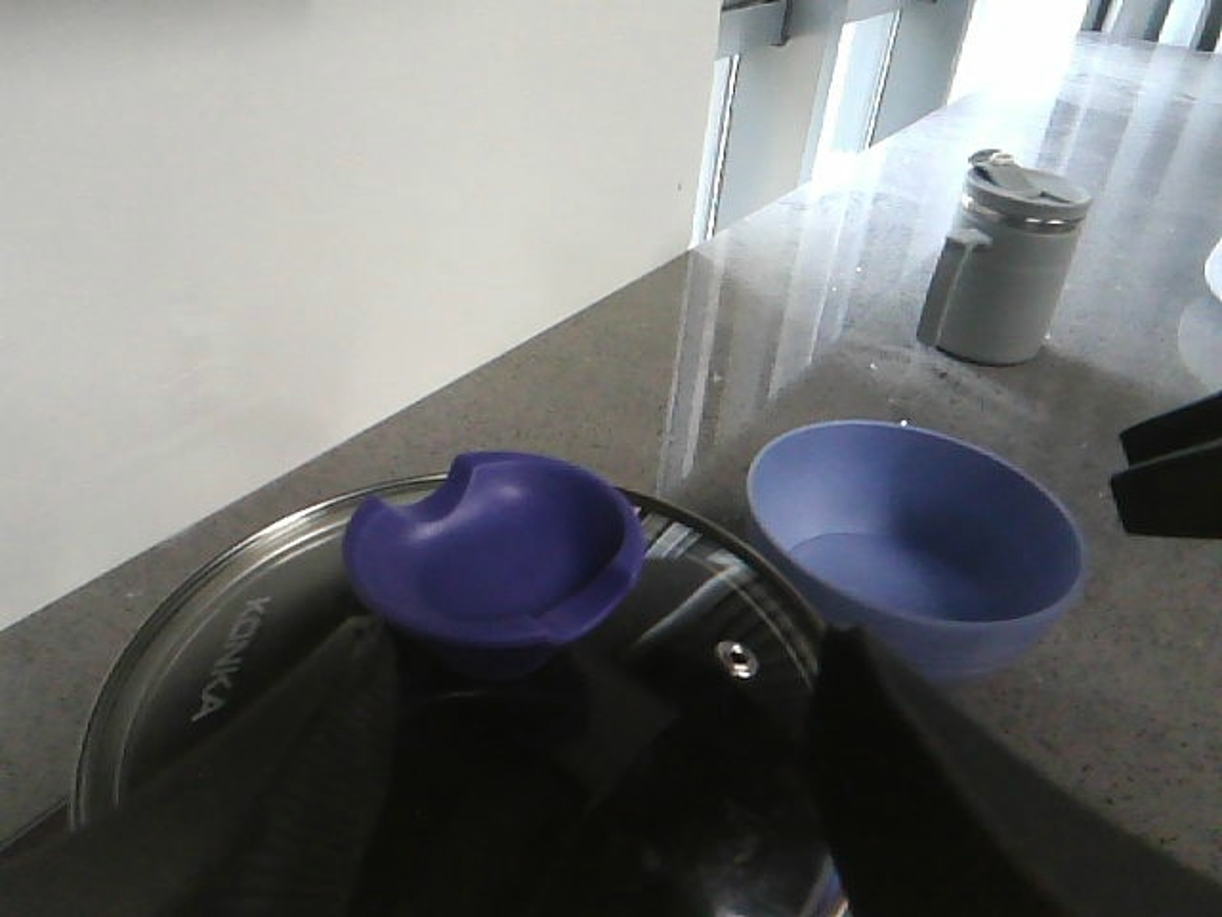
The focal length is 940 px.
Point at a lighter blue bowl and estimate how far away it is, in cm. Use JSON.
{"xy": [913, 535], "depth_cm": 48.9}
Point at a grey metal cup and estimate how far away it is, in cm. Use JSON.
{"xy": [1012, 239], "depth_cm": 63.4}
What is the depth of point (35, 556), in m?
0.41
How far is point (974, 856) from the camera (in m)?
0.07
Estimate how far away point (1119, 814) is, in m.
0.38
